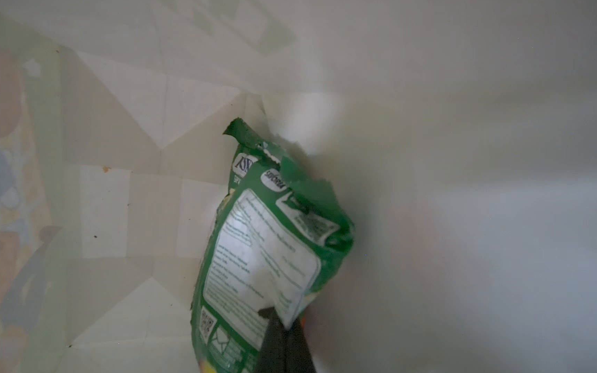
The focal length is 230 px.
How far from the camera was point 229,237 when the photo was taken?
0.110 metres

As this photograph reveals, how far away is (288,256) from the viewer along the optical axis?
8.9 centimetres

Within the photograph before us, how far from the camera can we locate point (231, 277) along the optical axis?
0.342 ft

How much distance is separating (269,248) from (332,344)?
6.4 cm

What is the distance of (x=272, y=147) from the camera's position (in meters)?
0.118

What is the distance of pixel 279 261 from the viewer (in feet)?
0.298

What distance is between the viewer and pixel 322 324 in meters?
0.125

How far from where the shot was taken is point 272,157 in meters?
0.118

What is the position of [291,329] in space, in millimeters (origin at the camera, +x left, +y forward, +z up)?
(3, 80, -46)

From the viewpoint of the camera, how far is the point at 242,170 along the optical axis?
12.4 centimetres

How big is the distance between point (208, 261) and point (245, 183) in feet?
0.143

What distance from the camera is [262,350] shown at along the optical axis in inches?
2.71

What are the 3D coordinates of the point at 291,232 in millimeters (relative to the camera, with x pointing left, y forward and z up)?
(3, 91, -17)

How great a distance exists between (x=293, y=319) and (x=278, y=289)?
0.45 inches

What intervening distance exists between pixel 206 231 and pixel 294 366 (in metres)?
0.125

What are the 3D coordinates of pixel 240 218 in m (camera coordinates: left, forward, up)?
(0.028, 0.109, -0.014)
